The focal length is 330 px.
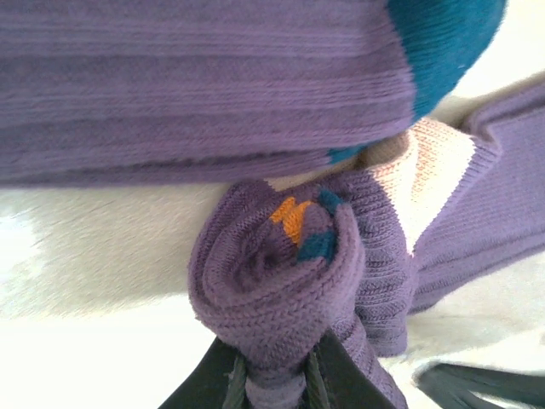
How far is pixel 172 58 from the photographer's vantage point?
0.215ft

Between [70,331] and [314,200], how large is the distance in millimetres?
78

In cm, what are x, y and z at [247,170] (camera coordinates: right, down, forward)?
(-0.6, -0.8, 8.6)

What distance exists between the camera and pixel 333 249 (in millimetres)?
77

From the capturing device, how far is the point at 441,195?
10.3 centimetres

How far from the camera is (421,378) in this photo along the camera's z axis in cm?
13.0

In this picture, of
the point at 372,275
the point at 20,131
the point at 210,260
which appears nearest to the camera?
the point at 20,131

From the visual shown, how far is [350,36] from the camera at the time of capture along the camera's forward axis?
7.4 centimetres

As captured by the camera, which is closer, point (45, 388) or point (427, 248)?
point (45, 388)

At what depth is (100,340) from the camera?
0.319ft

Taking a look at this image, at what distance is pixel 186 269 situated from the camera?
0.328 feet

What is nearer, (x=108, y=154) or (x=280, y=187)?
(x=108, y=154)

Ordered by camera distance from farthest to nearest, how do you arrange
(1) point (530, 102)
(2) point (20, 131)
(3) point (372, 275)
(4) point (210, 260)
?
(1) point (530, 102) > (3) point (372, 275) > (4) point (210, 260) > (2) point (20, 131)

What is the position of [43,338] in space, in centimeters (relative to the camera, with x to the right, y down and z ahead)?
(-6.2, 3.8, 9.1)

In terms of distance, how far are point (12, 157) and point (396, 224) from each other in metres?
0.09

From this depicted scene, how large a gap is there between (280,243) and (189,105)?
39 millimetres

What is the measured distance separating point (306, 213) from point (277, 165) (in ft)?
0.05

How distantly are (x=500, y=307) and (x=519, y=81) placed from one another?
0.12 metres

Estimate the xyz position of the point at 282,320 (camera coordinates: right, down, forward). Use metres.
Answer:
(0.003, 0.023, 0.064)

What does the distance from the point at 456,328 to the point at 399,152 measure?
13.1cm

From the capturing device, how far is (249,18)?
0.07 m

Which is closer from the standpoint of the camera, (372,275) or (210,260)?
(210,260)

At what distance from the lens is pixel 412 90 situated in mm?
75
